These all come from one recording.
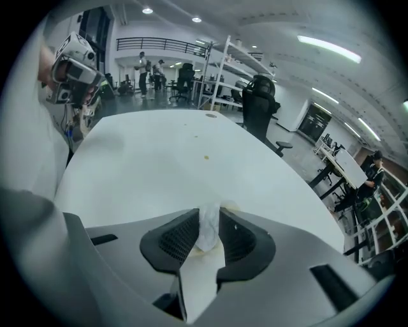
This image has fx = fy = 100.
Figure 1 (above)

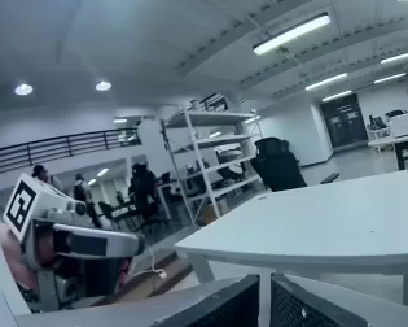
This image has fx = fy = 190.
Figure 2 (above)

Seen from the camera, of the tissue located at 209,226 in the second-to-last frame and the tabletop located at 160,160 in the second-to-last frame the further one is the tabletop.
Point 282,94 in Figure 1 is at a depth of 364.4cm.
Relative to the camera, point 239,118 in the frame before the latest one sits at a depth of 292.8cm.
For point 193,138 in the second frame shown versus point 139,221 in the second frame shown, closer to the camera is point 193,138 in the second frame shown.
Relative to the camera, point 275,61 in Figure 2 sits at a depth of 389.3cm.
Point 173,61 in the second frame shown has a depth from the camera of 332.6cm.
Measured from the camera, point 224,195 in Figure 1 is 15.3cm away.
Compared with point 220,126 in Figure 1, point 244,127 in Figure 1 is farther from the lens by 59.8cm.
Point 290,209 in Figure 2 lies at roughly 62.5cm from the camera.
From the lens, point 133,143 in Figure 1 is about 20.0cm away.
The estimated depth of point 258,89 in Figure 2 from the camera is 522.5cm.
